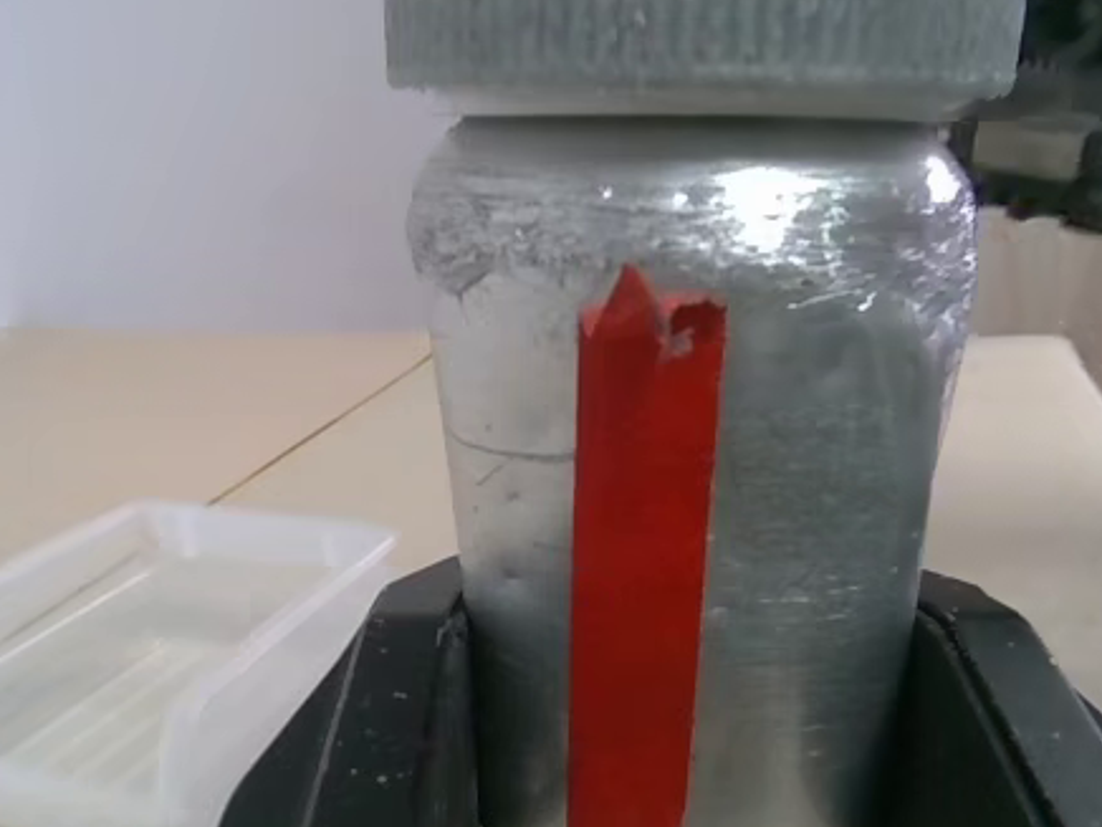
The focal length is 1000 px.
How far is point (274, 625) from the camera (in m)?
0.241
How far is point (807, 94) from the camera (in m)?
0.062
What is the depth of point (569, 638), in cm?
6.9
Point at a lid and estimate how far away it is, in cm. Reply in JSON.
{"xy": [708, 13], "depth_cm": 5.9}
